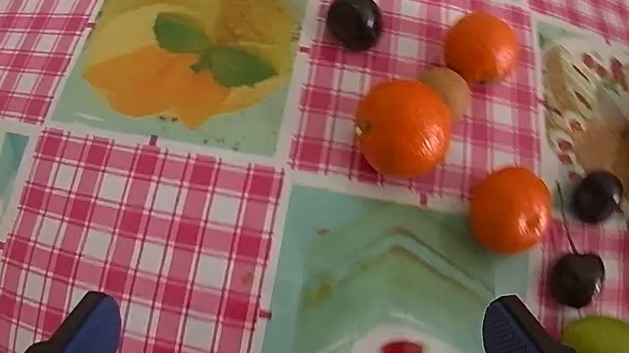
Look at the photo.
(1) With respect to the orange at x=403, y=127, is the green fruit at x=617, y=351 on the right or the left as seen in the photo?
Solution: Right
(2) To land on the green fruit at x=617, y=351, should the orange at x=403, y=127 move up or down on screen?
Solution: Down
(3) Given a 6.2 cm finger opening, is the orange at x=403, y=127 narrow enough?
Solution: Yes
